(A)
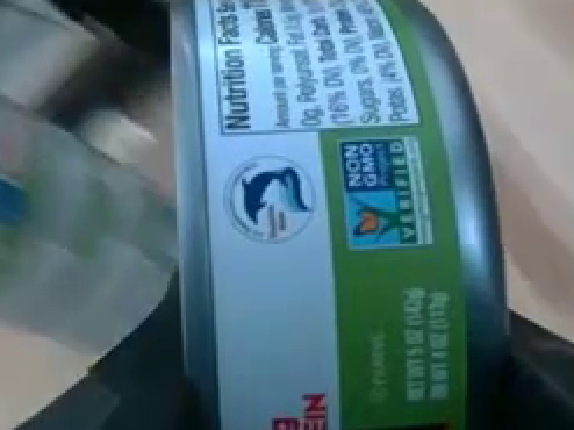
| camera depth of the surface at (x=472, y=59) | 488 mm. |
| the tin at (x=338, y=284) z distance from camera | 78 mm. |
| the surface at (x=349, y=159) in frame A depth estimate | 81 mm. |
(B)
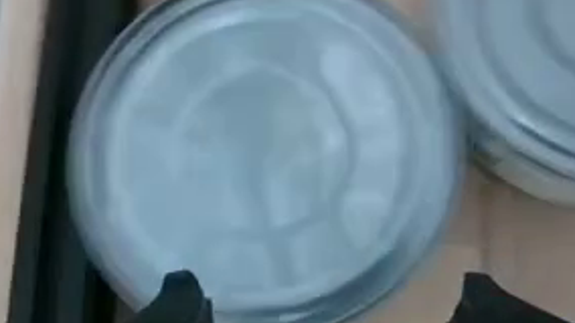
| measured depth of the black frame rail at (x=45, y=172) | 170 mm. |
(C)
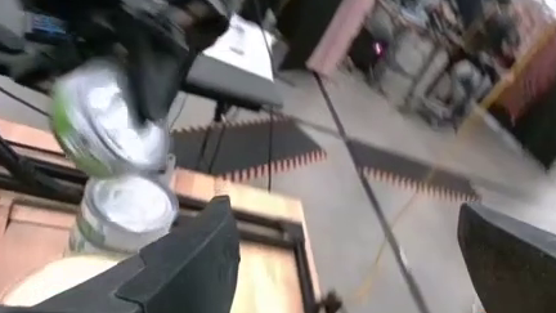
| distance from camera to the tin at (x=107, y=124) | 313 mm. |
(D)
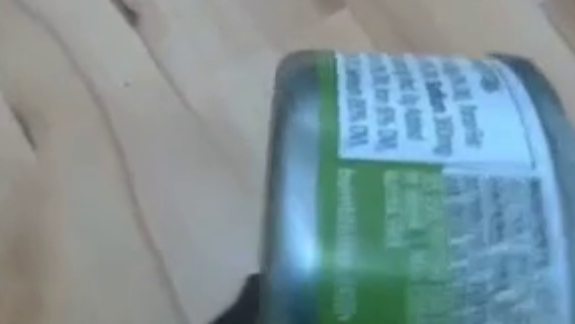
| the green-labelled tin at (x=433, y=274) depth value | 67 mm. |
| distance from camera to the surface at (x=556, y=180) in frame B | 146 mm. |
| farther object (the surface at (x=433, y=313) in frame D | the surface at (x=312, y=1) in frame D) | The surface at (x=312, y=1) in frame D. |
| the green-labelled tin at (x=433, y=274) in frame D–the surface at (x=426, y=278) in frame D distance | 1 mm. |
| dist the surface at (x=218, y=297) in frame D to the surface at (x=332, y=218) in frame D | 81 mm. |
